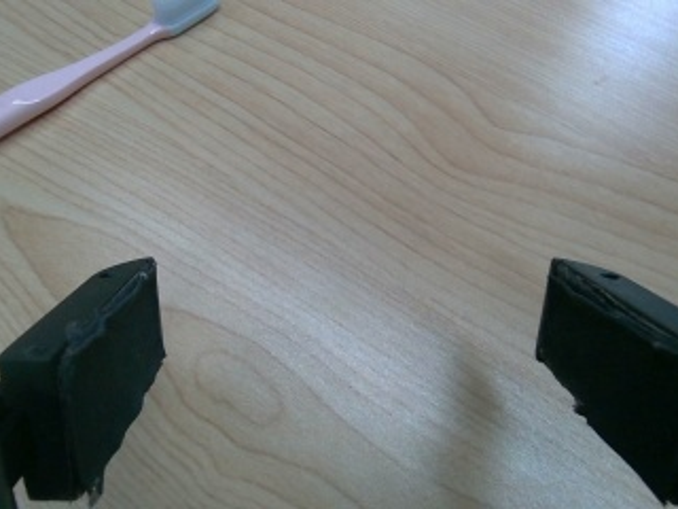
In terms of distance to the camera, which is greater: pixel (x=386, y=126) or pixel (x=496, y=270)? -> Pixel (x=386, y=126)
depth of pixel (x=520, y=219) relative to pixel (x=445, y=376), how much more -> Approx. 2.5 cm
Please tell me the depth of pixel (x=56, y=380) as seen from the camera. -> Approx. 5.7 cm
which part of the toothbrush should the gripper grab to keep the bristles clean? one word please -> handle
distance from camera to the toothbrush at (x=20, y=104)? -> Approx. 14.4 cm
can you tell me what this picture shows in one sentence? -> a gripper's two black fingers are open above a light wood-grain surface, with a pink-handled toothbrush partly in view at the top left.
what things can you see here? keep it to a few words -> toothbrush, wooden surface, black gripper fingers
